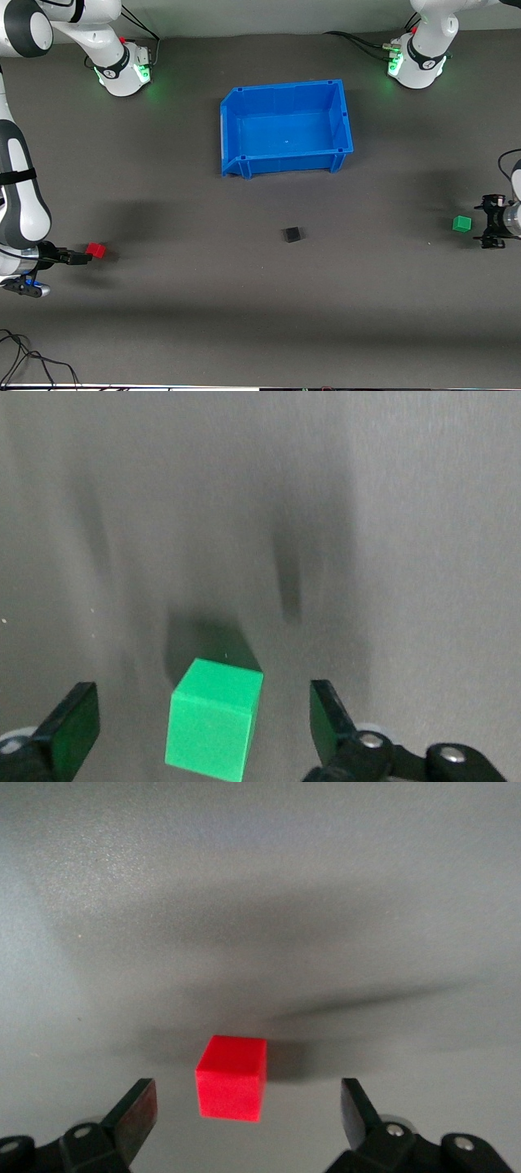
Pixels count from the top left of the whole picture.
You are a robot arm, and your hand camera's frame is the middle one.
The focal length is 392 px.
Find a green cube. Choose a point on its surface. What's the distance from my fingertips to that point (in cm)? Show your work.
Where the fingertips would meet: at (205, 708), depth ≈ 16.4 cm
Green cube: at (214, 720), depth ≈ 15.8 cm
Ahead = object depth − fingertip depth = 15.8 − 16.4 = -0.6 cm
Right of the fingertips ≈ 0.4 cm
Down from the fingertips ≈ 0.2 cm
Total distance = √(ahead² + right² + down²) = √((-0.6)² + 0.4² + 0.2²) = 0.7 cm
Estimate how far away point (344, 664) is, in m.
0.179
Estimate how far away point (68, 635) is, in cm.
20.6
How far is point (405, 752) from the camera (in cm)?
10.9
